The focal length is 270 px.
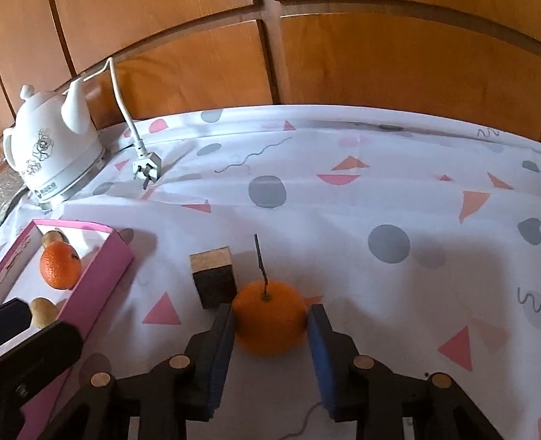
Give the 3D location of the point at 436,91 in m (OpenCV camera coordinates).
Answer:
(0.196, -0.156, 0.247)

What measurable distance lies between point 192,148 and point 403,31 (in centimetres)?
29.2

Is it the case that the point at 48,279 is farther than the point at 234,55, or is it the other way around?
the point at 234,55

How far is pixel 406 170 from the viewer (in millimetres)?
217

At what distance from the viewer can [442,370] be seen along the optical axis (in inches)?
4.08

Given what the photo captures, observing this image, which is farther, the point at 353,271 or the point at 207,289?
the point at 353,271

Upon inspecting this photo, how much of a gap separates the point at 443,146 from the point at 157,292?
0.309 meters

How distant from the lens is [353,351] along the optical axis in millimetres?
84

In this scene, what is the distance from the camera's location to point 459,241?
15.9 cm

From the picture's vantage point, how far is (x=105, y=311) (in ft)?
0.509

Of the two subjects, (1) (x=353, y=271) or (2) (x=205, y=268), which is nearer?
(2) (x=205, y=268)

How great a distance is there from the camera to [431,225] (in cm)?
17.3

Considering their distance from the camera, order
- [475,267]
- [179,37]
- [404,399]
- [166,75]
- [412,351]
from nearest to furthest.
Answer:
[404,399]
[412,351]
[475,267]
[179,37]
[166,75]

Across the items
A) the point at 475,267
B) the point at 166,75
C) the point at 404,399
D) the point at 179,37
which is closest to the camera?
the point at 404,399

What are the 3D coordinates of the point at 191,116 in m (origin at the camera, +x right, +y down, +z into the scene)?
(-0.102, -0.137, 0.322)

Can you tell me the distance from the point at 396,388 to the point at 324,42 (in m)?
0.321

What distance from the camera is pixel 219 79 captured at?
32.0cm

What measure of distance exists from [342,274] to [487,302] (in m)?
0.104

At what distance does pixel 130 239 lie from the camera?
20.3 cm

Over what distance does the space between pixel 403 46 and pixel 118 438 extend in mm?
370

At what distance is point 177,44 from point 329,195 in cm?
29.7

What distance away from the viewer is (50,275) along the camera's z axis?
153mm

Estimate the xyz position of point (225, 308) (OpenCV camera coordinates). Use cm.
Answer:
(-2.1, 4.0, 11.6)
